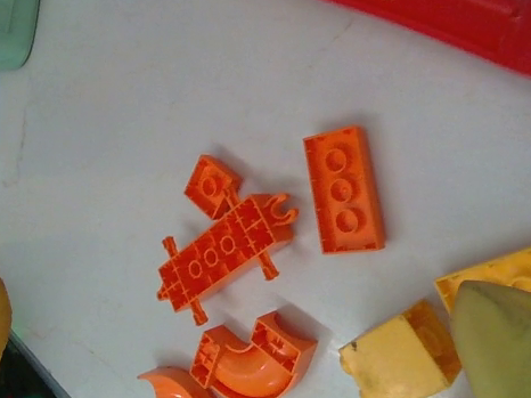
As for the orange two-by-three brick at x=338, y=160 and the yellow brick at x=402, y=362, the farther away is the orange two-by-three brick.
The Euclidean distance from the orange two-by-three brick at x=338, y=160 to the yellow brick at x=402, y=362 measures 4 inches.
